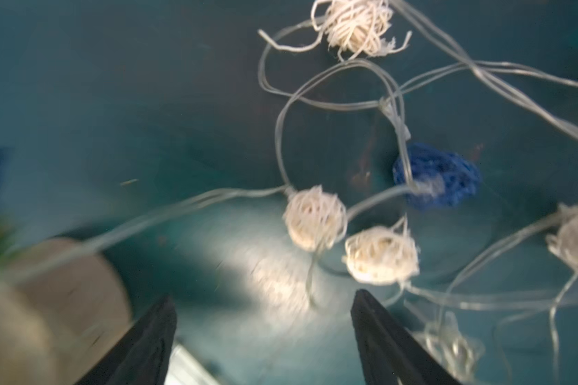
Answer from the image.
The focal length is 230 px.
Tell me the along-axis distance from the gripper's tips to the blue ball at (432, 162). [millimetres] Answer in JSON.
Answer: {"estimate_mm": 49}
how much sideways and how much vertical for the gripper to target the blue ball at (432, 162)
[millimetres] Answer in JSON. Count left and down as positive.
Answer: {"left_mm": -84, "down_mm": -41}
